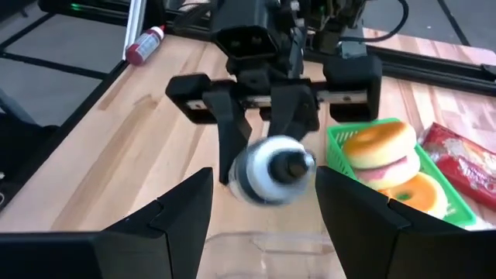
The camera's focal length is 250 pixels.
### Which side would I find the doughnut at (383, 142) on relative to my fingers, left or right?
Right

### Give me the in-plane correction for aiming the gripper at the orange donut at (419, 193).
18.7 cm to the right, then 10.5 cm down

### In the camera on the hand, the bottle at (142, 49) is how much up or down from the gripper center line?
4.5 cm up

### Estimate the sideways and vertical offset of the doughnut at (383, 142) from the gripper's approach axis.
14.6 cm to the right, then 5.1 cm down

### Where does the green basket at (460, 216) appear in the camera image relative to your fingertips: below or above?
Below

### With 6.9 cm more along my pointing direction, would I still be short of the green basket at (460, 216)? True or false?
True

